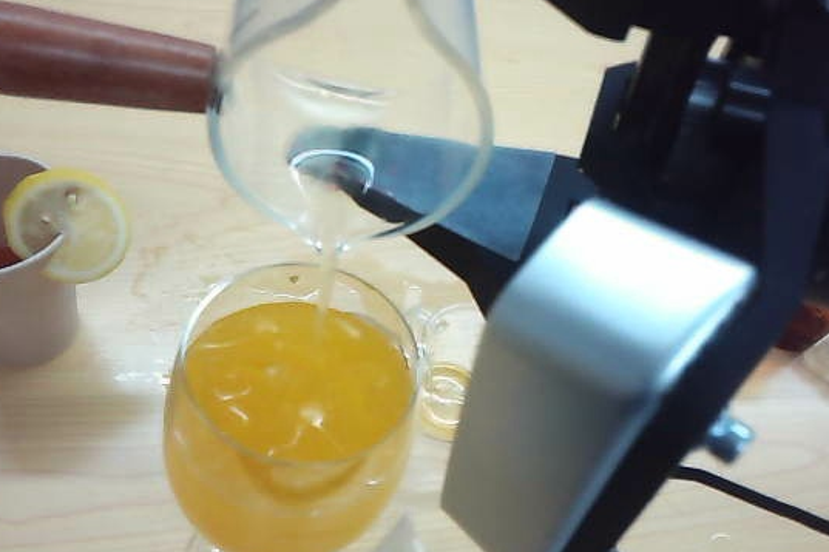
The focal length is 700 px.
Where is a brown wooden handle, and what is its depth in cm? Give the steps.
Location: (94, 56)
Edges: (88, 102), (100, 22)
Apparent span = sqrt((100 - 88)^2 + (102 - 22)^2) = 81 px
True span: about 1.6 cm
Depth = focal length * true span / apparent span = 700 * 1.6 / 81 = 13.8 cm
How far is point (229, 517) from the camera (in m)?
0.196
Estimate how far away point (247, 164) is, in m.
0.156
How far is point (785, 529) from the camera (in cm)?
42.5
